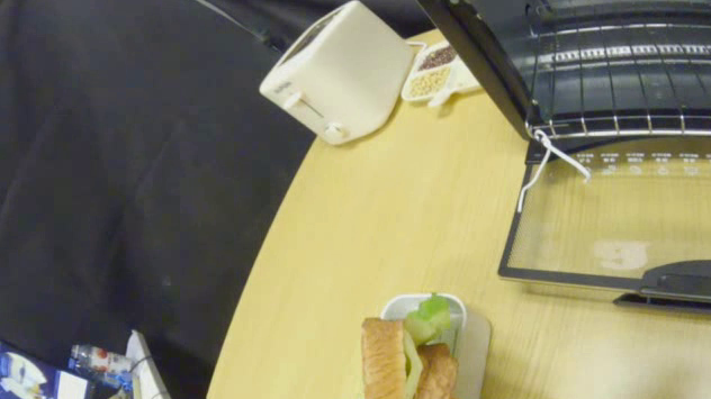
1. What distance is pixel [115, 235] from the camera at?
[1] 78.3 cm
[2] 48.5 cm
1
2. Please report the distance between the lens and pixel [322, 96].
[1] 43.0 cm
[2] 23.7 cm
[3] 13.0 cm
1
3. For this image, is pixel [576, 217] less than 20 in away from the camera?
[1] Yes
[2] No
1
